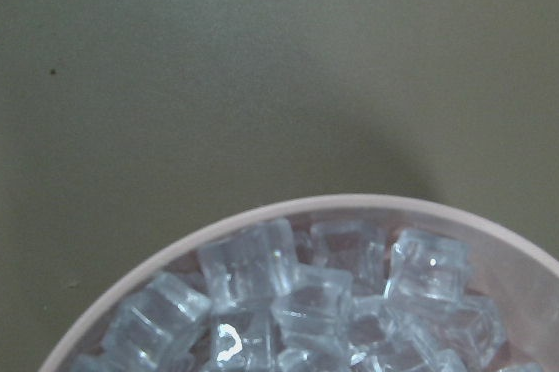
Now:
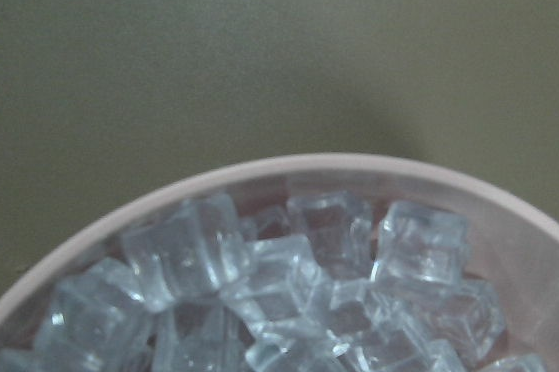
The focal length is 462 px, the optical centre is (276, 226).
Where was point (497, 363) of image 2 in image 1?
[500, 371]
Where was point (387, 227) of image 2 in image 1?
[398, 250]
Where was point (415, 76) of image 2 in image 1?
[424, 110]
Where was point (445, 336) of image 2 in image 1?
[452, 346]
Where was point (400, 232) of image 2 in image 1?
[409, 255]
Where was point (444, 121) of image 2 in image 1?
[451, 150]
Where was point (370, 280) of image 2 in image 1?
[384, 297]
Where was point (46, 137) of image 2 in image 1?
[96, 169]
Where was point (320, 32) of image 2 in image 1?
[337, 73]
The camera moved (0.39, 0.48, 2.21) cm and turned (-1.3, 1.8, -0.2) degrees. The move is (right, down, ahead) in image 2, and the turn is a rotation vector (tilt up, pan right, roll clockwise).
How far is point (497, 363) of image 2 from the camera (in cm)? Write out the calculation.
Match in image 1: (500, 371)
Lens distortion: small
With the camera's turn undone = (500, 371) rotated by (1.3, -1.8, 0.2) degrees = (480, 358)
Disparity in x = 480 - 497 = -17 px
Pixels from centre = 480 - 276 = 204 px
Depth = (focal length * move right - pixels from centre * move ahead) / disparity = (462 * 0.39 - 204 * 2.21) / (-17) = (180.18 - 450.84) / (-17) = -270.66 / (-17) = 15.9 cm
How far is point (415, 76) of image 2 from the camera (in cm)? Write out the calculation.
Match in image 1: (424, 110)
Lens distortion: small
With the camera's turn undone = (424, 110) rotated by (1.3, -1.8, 0.2) degrees = (409, 100)
Disparity in y = 100 - 76 = 24 px
Pixels from centre = 100 - 226 = -126 px
Depth = (focal length * move down - pixels from centre * move ahead) / disparity = (462 * 0.48 - (-126) * 2.21) / 24 = (221.76 - (-278.46)) / 24 = 500.22 / 24 = 20.8 cm
